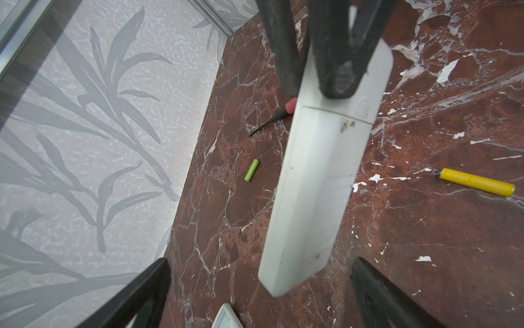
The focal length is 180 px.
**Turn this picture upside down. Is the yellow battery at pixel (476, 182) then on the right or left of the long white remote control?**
left

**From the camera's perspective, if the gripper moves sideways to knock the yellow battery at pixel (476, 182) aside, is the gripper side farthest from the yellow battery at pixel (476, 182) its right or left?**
left

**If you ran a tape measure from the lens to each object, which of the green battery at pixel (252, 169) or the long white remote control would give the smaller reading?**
the long white remote control

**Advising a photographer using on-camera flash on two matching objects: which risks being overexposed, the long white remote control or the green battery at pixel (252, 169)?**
the long white remote control

